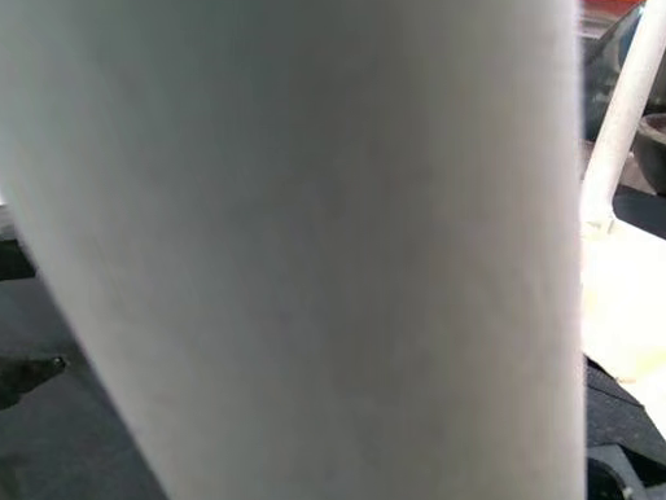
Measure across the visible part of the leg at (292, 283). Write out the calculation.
Real size ≈ 5.8 cm
Edges: (45, 283), (579, 283)
Size in the image = 579 - 45 = 534 px
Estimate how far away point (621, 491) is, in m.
0.061
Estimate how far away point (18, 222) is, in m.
0.053
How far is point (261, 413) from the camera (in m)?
0.054
